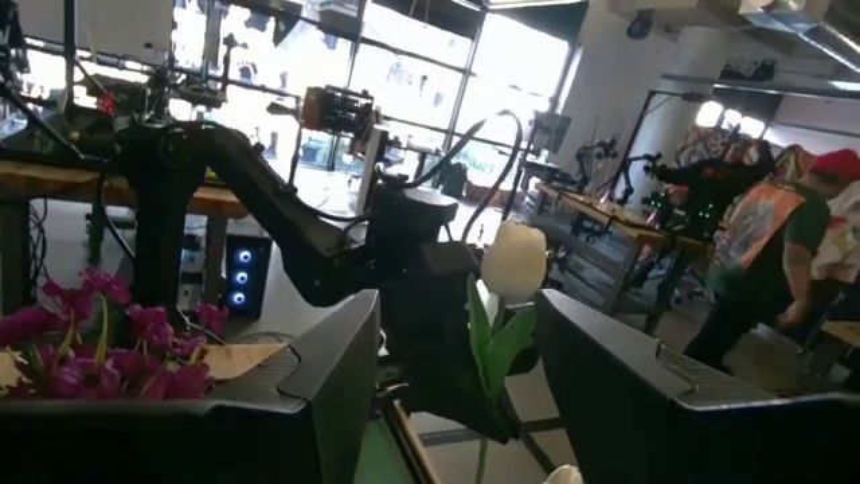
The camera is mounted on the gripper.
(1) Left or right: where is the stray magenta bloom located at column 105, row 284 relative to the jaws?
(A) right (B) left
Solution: B
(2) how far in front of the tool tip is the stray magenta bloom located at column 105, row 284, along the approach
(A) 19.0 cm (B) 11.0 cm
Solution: A
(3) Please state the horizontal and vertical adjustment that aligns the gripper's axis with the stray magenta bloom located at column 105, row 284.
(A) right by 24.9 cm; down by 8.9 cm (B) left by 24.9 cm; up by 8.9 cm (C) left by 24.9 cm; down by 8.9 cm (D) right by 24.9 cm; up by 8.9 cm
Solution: C
